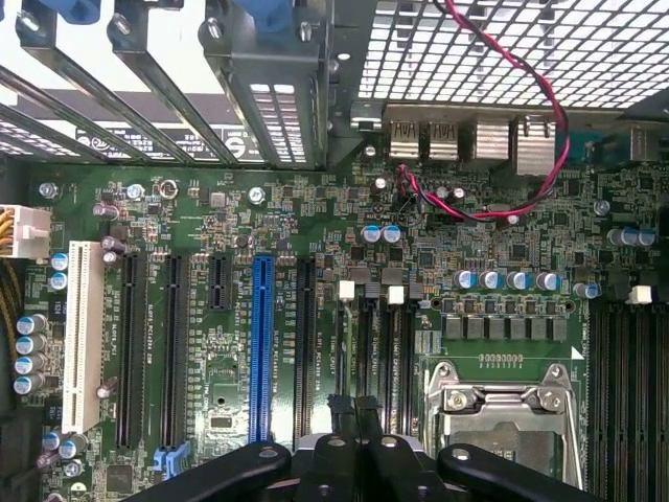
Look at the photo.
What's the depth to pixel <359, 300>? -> Approximately 19.6 cm.
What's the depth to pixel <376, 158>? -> Approximately 20.0 cm.
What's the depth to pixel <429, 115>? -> Approximately 17.5 cm.
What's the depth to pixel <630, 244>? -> Approximately 19.8 cm.
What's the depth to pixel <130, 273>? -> Approximately 19.0 cm.
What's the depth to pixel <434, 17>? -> Approximately 10.9 cm.
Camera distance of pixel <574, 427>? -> Approximately 19.8 cm.
